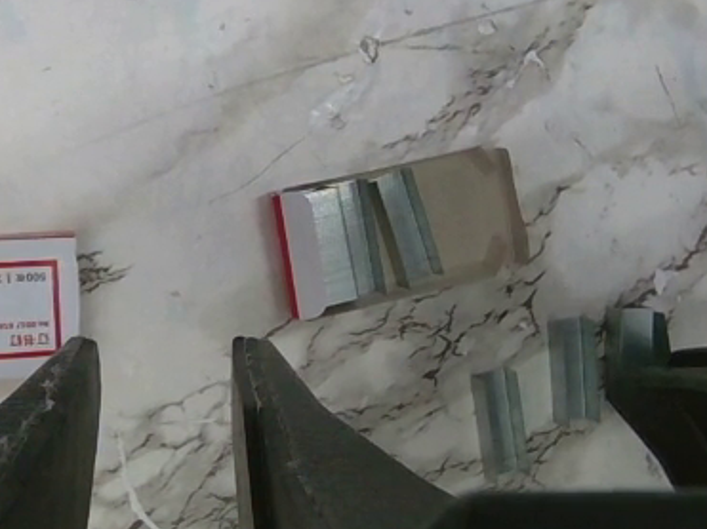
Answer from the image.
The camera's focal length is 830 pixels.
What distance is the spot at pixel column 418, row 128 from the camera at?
Depth: 269 mm.
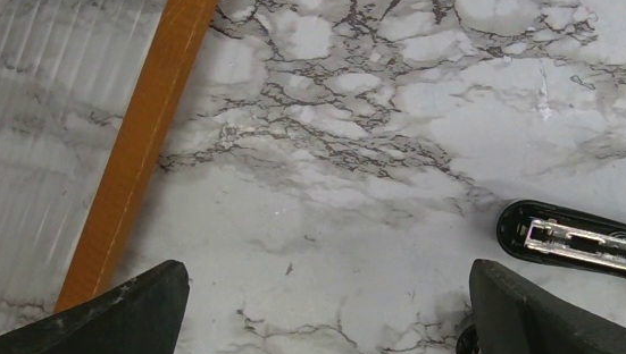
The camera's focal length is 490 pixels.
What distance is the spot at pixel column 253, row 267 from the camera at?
Depth: 259 mm.
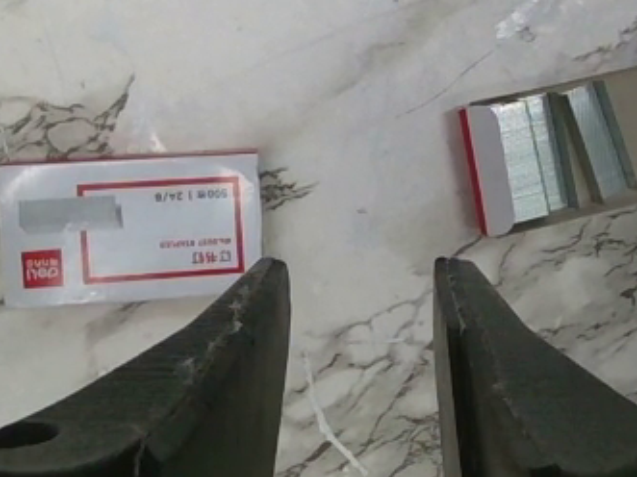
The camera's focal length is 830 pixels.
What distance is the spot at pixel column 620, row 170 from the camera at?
Depth: 240 mm.
